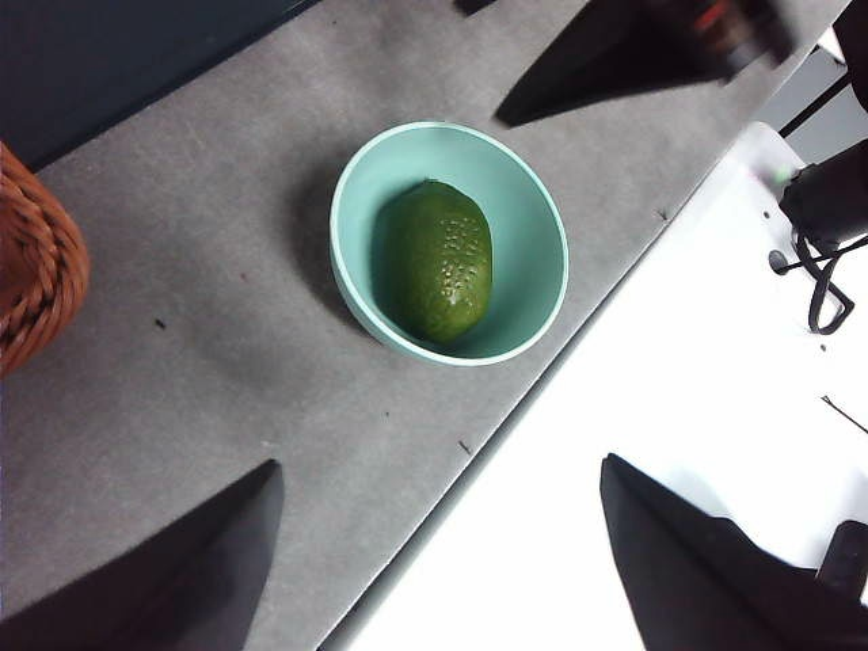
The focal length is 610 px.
Q: In this picture, the bowl at pixel x=526, y=216 is left of the gripper or right?
A: right
Q: How should I move — left/right, up/down — so the gripper aims at the avocado at pixel x=437, y=259?
A: Shift it 0.4 centimeters left and 0.1 centimeters up.
Q: What is the projected distance from the fingertips to the bowl at pixel x=526, y=216 along the approach direction?
A: Roughly 21.9 centimeters ahead of the tips.
